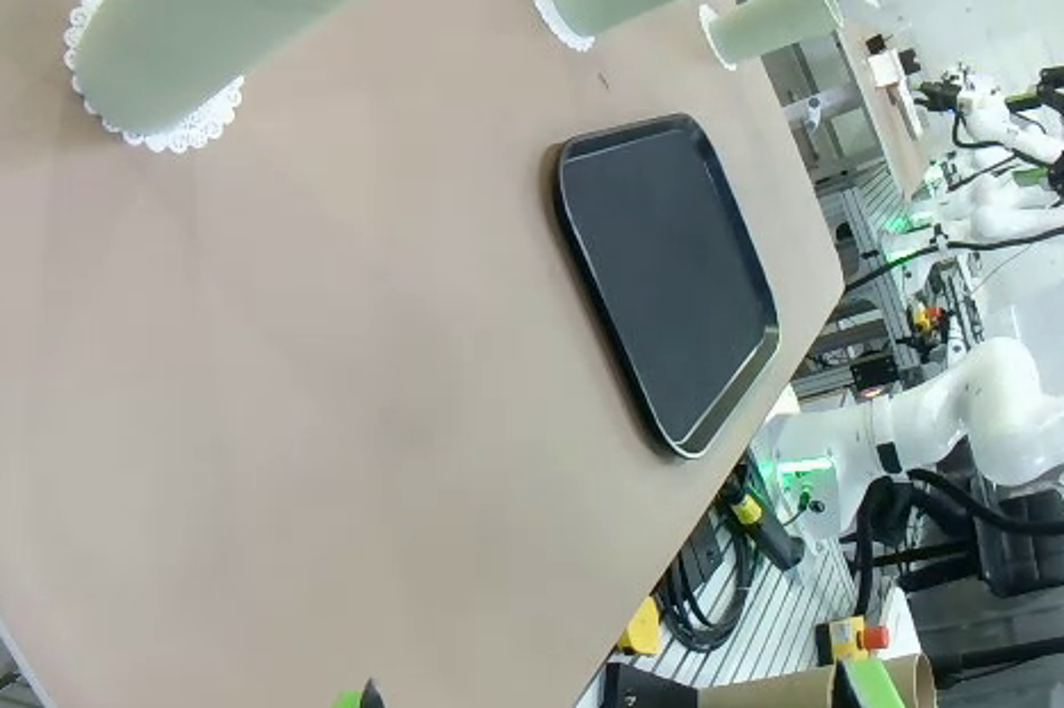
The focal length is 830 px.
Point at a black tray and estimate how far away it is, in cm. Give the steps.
Location: (652, 226)
Edges: (612, 130), (732, 408)
Span in the image = √((732 − 612)² + (408 − 130)²) = 303 px
Actual span ≈ 26.1 cm
Depth = focal length × actual span ÷ span in the image = 830 × 26.1 ÷ 303 = 71.5 cm
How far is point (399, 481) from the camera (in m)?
0.40
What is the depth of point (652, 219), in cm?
69.4
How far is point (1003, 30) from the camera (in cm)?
394.6
